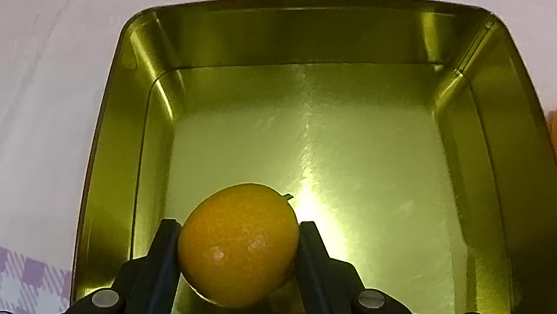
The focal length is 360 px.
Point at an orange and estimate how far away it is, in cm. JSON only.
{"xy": [239, 237], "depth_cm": 9.6}
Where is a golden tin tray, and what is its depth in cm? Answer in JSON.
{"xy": [399, 121], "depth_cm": 15.9}
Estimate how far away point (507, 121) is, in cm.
12.7
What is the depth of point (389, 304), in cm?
7.2
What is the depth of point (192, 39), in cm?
15.8
